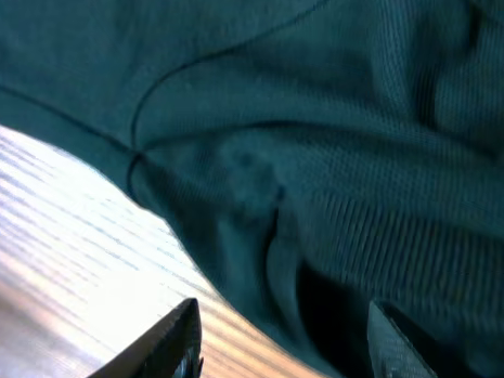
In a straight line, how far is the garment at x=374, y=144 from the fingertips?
I'd put it at 51 mm.
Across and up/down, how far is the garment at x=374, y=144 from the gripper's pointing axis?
Shift 22 mm to the right and 43 mm up.
